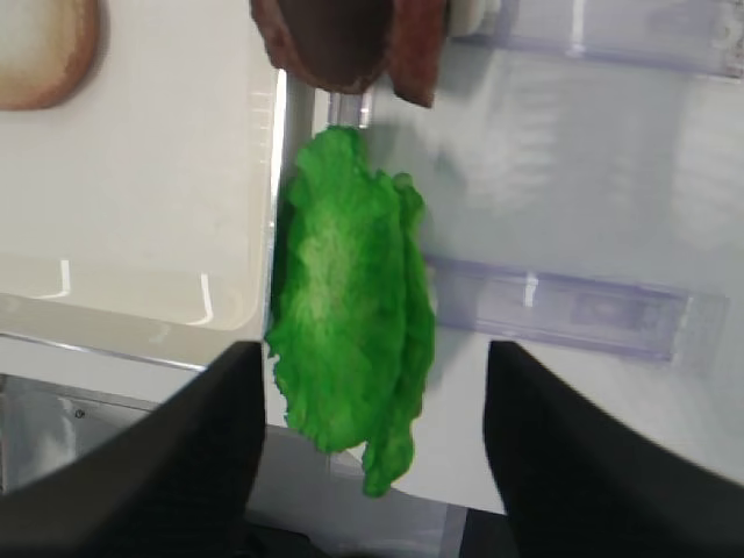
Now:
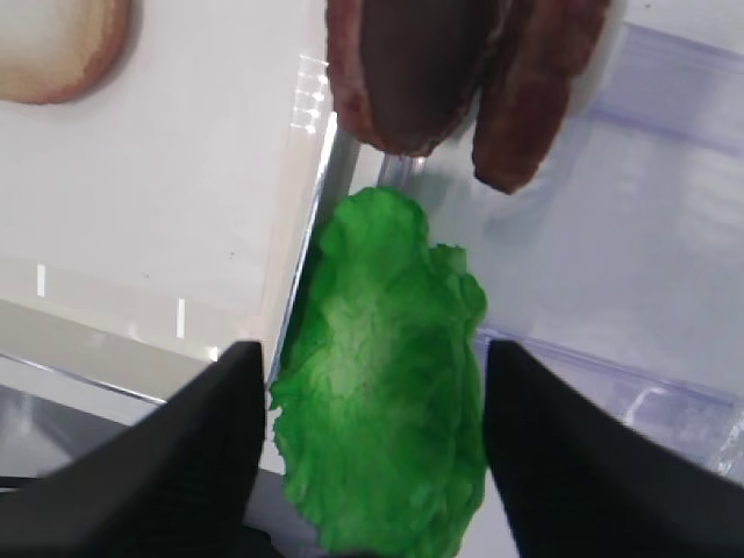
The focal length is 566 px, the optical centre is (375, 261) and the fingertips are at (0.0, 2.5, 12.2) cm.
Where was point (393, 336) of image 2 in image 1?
[350, 247]
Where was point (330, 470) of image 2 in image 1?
[321, 386]
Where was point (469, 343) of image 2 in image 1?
[408, 231]
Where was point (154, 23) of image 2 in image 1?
[120, 25]
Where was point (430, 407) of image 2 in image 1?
[383, 291]
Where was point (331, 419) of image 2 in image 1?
[316, 343]
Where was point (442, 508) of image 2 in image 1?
[402, 371]
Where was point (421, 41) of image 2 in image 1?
out of view
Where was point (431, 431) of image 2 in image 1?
[386, 310]
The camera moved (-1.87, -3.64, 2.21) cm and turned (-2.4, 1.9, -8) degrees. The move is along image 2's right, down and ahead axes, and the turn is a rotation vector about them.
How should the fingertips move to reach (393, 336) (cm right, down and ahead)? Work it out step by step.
In image 1: (350, 247)
Lens distortion: small
With the camera's turn undone = (350, 247) rotated by (2.4, -1.9, 8) degrees = (335, 219)
Parallax in y = 219 - 336 = -117 px
Pixels from centre = 219 - 261 = -42 px
Depth = (focal length * move down - pixels from centre * move ahead) / parallax = (566 * (-3.64) - (-42) * 2.21) / (-117) = (-2060.24 - (-92.82)) / (-117) = -1967.42 / (-117) = 16.8 cm
Right of the camera = (x - centre x) * depth / focal length = (393 - 375) * 16.8 / 566 = 0.5 cm
Down from the camera = (y - centre y) * depth / focal length = (336 - 261) * 16.8 / 566 = 2.2 cm
From the fingertips = (right, down, depth) - fingertips = (0.5, 2.2, 16.8) - (0.0, 2.5, 12.2) = (0.5, -0.3, 4.6) cm
Is that point where the fingertips would close? no
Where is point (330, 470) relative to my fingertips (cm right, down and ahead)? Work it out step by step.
In image 1: (321, 386)
Lens distortion: small
With the camera's turn undone = (321, 386) rotated by (2.4, -1.9, 8) degrees = (287, 352)
Parallax in y = 352 - 470 = -118 px
Pixels from centre = 352 - 261 = 91 px
Depth = (focal length * move down - pixels from centre * move ahead) / parallax = (566 * (-3.64) - 91 * 2.21) / (-118) = (-2060.24 - 201.11) / (-118) = -2261.35 / (-118) = 19.2 cm
Right of the camera = (x - centre x) * depth / focal length = (330 - 375) * 19.2 / 566 = -1.5 cm
Down from the camera = (y - centre y) * depth / focal length = (470 - 261) * 19.2 / 566 = 7.1 cm
From the fingertips = (right, down, depth) - fingertips = (-1.5, 7.1, 19.2) - (0.0, 2.5, 12.2) = (-1.5, 4.6, 7.0) cm
Is that point where the fingertips would close? no
